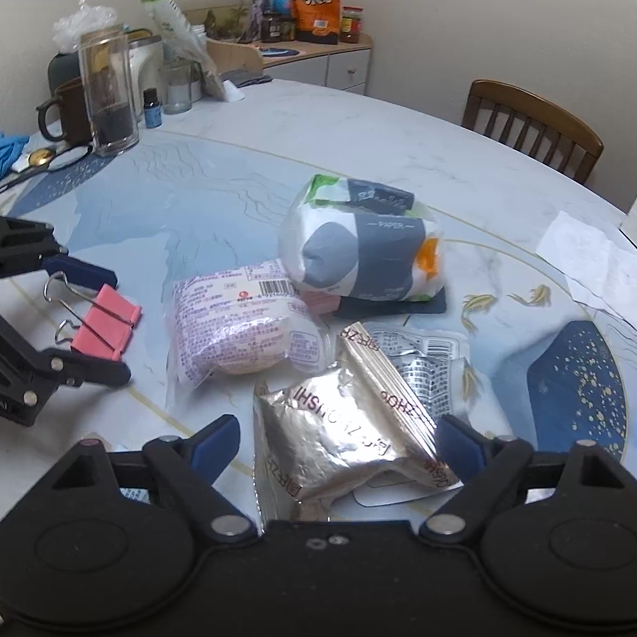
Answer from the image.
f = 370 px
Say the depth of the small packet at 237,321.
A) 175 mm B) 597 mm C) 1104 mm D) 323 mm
A) 175 mm
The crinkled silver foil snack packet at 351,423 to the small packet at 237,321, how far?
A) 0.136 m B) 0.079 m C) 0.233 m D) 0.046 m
B) 0.079 m
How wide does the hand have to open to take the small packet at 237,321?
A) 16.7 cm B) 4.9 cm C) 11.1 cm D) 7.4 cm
D) 7.4 cm
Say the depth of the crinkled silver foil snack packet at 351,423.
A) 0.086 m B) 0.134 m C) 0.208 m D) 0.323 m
B) 0.134 m
